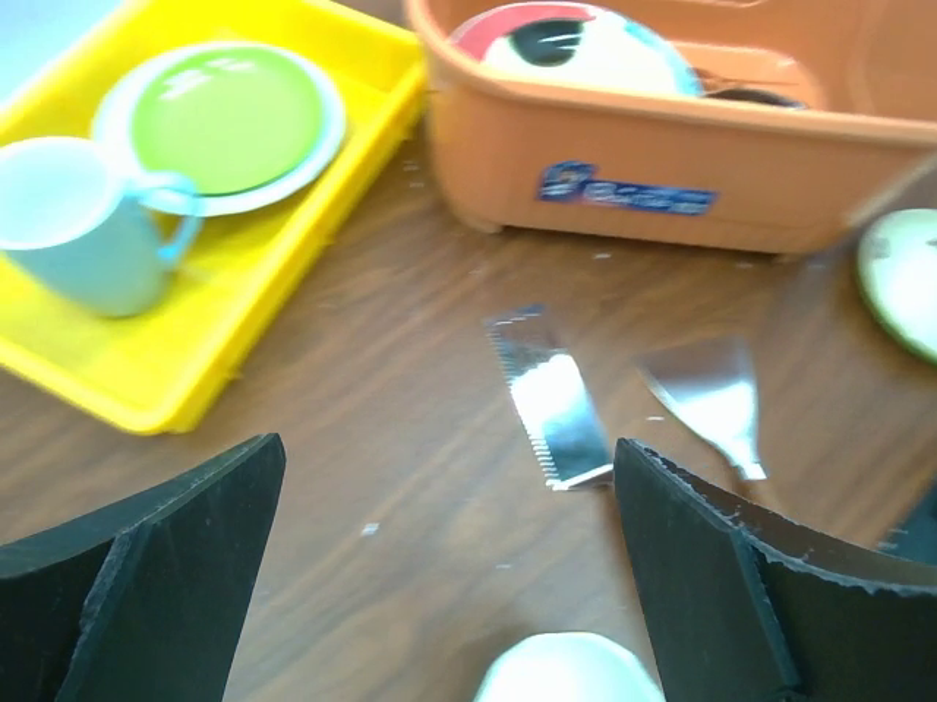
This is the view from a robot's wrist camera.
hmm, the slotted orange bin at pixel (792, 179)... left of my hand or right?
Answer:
right
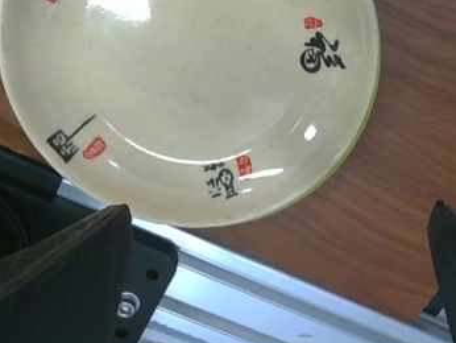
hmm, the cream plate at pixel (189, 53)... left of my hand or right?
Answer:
left
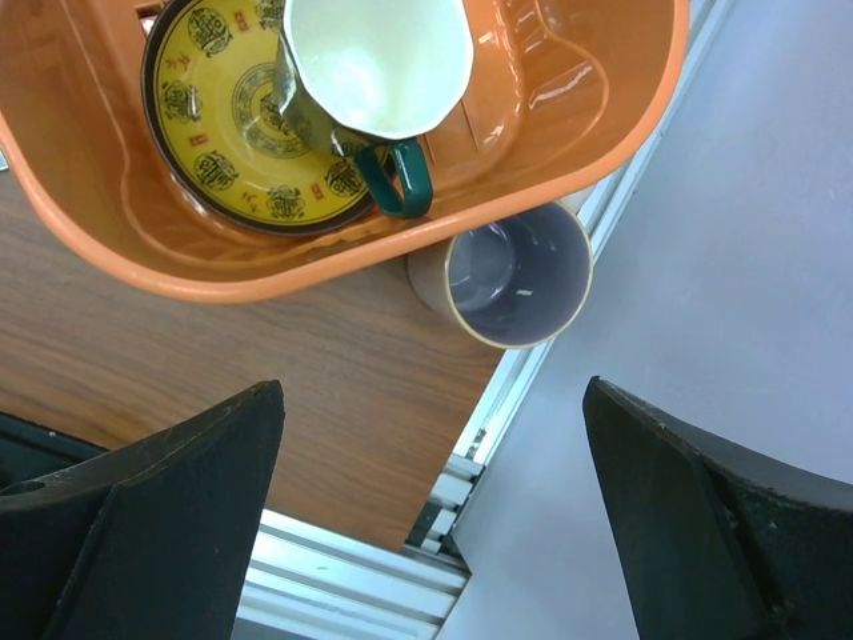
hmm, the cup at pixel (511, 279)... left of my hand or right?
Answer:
right
